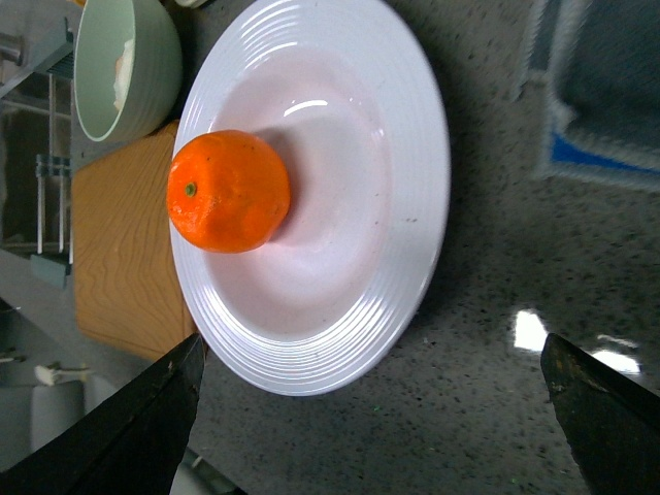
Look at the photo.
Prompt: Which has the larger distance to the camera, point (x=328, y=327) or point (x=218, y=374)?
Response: point (x=218, y=374)

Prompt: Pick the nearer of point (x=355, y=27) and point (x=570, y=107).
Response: point (x=570, y=107)

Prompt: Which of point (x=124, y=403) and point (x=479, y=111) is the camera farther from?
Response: point (x=479, y=111)

